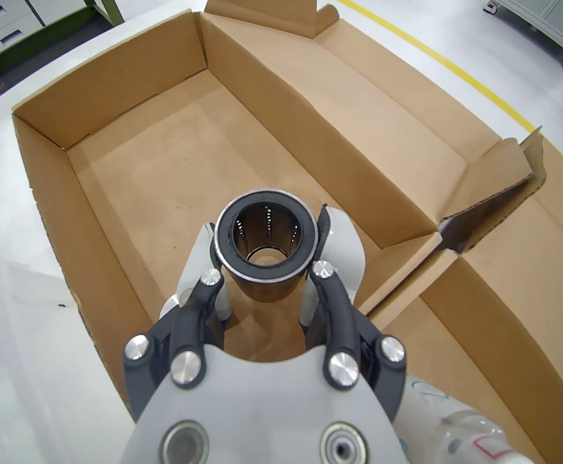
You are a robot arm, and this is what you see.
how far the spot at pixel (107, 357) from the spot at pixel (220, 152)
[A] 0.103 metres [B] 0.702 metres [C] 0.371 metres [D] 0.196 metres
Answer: [D]
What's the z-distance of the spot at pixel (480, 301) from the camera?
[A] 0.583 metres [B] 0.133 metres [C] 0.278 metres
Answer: [B]
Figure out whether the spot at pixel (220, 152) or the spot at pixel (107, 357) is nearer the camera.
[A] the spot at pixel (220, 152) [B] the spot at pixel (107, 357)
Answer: [B]
